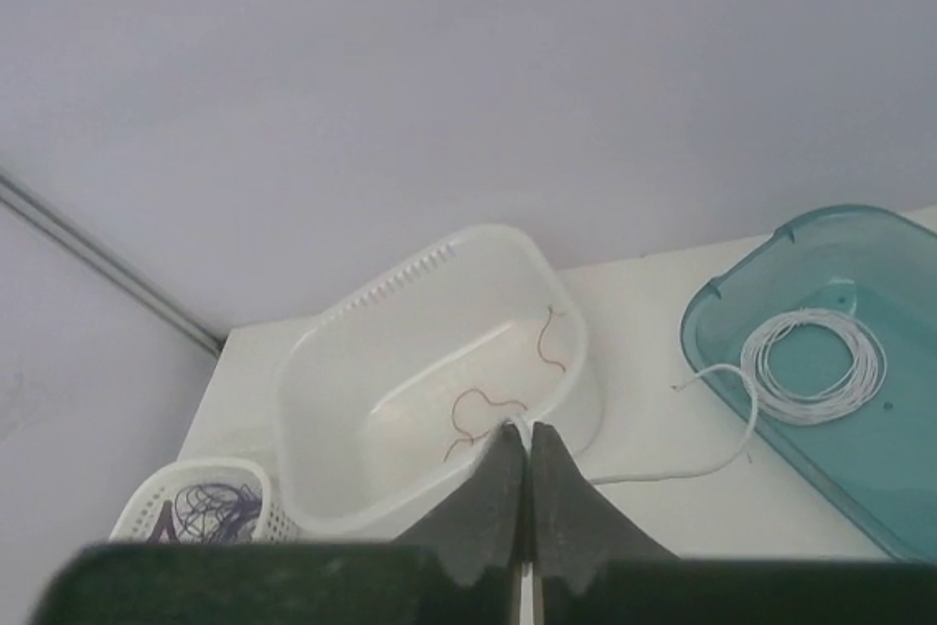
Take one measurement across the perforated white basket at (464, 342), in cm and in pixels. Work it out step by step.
True span ≈ 34.9 cm
Opposite edges: (278, 451), (579, 313)
Span in the image = √((579 − 278)² + (451 − 313)²) = 331 px
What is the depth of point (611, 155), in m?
0.692
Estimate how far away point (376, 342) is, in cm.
79.2
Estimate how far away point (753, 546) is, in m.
0.587
